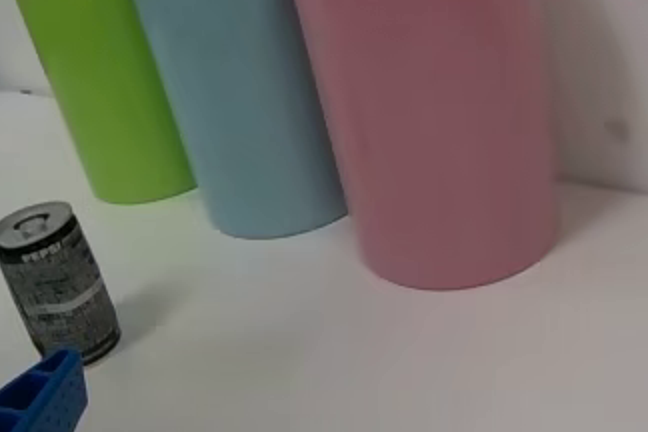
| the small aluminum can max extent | 11.1 centimeters |
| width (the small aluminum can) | 5.7 centimeters |
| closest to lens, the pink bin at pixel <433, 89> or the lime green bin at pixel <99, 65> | the pink bin |
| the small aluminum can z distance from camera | 49.5 centimeters |
